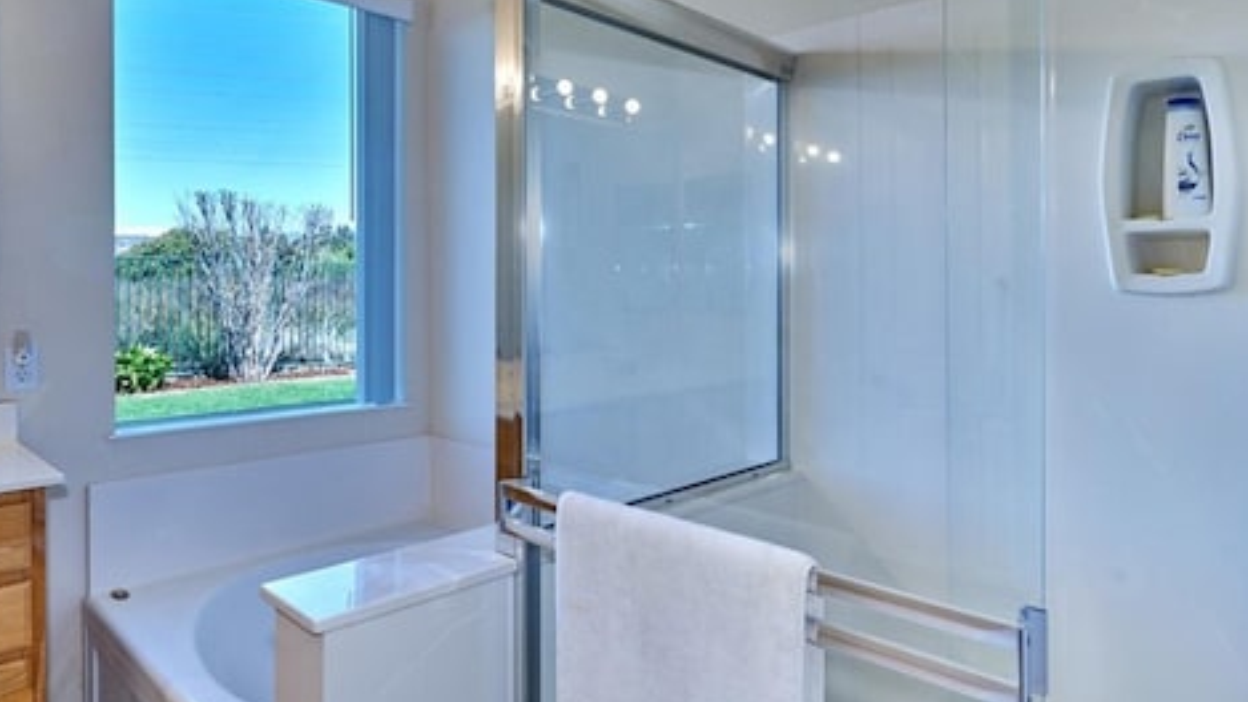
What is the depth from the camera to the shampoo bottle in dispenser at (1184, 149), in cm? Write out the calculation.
Edges: (1187, 94), (1186, 219)
Real size parallel to the image plane ≈ 21.0 cm
Apparent size = √((1187 - 1186)² + (219 - 94)²) = 125 px
Focal length ≈ 790 px
Depth = focal length × real size / apparent size = 790 × 21.0 / 125 = 132.7 cm
